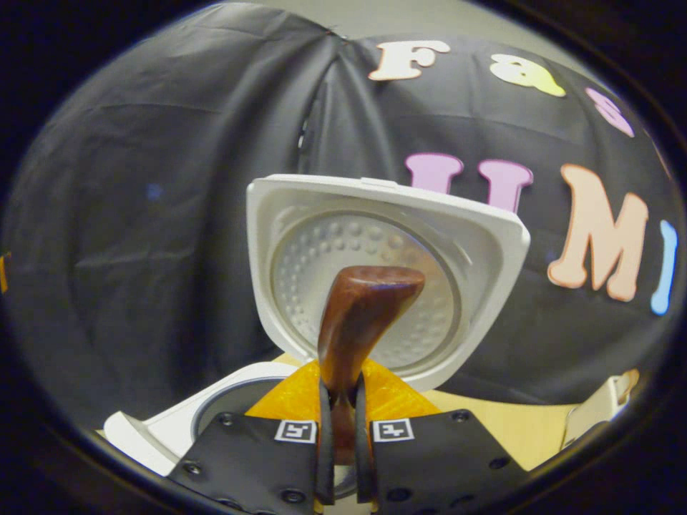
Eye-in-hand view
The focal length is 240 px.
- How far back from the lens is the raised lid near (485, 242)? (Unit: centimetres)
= 12.8
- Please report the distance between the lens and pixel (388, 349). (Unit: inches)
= 7.3
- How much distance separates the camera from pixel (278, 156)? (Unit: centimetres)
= 56.9
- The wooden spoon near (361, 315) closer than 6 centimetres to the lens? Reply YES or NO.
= NO.
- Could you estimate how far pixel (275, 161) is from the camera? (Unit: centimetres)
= 57.4
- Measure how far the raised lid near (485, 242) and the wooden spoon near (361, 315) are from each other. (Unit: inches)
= 4.2
